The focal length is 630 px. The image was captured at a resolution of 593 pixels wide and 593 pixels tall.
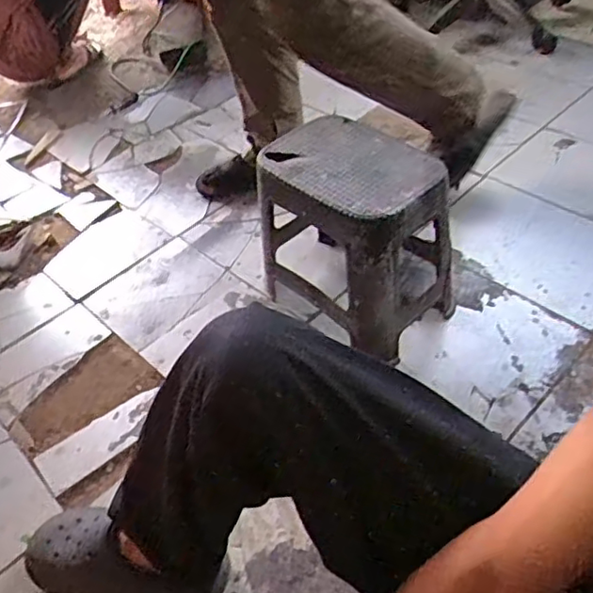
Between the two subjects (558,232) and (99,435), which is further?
(558,232)

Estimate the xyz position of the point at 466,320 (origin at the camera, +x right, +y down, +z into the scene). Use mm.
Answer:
(297, 42, 1094)

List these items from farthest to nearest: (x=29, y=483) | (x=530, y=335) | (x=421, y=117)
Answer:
(x=421, y=117), (x=530, y=335), (x=29, y=483)

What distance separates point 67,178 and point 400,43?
918mm

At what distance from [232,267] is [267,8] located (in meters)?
0.48

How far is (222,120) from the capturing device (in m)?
1.68

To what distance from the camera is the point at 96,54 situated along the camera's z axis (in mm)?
2011

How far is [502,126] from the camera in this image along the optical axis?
1.37 meters

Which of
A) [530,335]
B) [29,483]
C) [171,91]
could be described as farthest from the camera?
[171,91]

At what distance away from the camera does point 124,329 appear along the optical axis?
3.897 ft

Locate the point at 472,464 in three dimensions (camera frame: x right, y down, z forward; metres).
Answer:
(0.143, 0.136, 0.508)

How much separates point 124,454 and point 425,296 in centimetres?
56.2

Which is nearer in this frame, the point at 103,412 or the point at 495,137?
the point at 103,412

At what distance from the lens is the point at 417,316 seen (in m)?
1.07

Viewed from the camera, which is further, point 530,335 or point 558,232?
point 558,232

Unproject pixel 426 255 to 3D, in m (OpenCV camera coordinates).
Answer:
(0.238, -0.075, 1.141)

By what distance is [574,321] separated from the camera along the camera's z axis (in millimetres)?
1089

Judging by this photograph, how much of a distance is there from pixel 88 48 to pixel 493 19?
1252mm

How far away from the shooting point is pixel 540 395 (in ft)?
3.24

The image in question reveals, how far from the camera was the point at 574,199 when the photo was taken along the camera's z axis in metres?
1.30

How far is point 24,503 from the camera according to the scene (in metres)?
0.94

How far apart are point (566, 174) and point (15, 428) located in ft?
3.97

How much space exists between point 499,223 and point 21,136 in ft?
4.19
